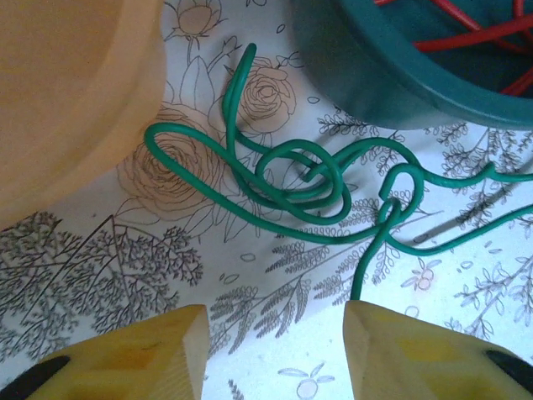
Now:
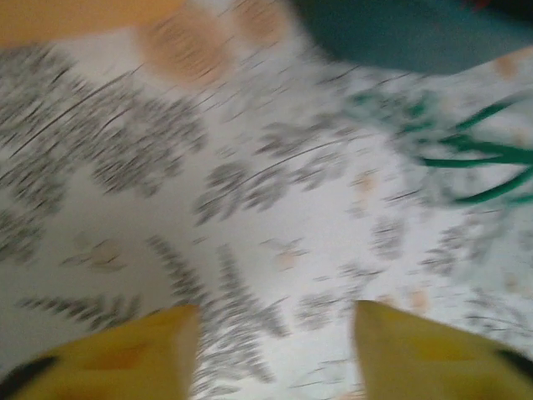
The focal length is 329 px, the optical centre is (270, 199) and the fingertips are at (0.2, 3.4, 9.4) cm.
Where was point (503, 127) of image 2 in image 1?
out of view
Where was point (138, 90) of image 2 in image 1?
[122, 234]
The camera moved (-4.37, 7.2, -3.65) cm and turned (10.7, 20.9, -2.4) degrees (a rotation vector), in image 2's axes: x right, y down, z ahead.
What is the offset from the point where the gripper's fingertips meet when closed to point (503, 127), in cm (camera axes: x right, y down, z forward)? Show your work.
In image 1: out of view, so can't triangulate
Depth ~ 25.0 cm
Right of the camera ~ 18.0 cm
Down from the camera ~ -5.6 cm
Offset = (right, down, depth) - fingertips = (18.0, -5.6, 25.0) - (0.2, 3.4, 9.4) = (17.8, -9.0, 15.6) cm
Between the fingers? no
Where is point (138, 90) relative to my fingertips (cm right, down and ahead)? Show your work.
In image 1: (122, 234)
Lens distortion: small
Corrected for the turn = (122, 234) rotated by (-10.7, -20.9, 2.4) degrees = (-77, 308)
Shift in y = 308 - 90 = 218 px
Pixels from centre = 308 - 199 = 109 px
Depth = (focal length * move down - pixels from centre * move ahead) / shift = (329 * 7.2 - 109 * (-3.65)) / 218 = (2368.8 - (-397.85)) / 218 = 2766.65 / 218 = 12.7 cm
Right of the camera = (x - centre x) * depth / focal length = (138 - 270) * 12.7 / 329 = -5.1 cm
Down from the camera = (y - centre y) * depth / focal length = (90 - 199) * 12.7 / 329 = -4.2 cm
Offset = (right, down, depth) - fingertips = (-5.1, -4.2, 12.7) - (0.2, 3.4, 9.4) = (-5.3, -7.6, 3.3) cm
Between the fingers? no
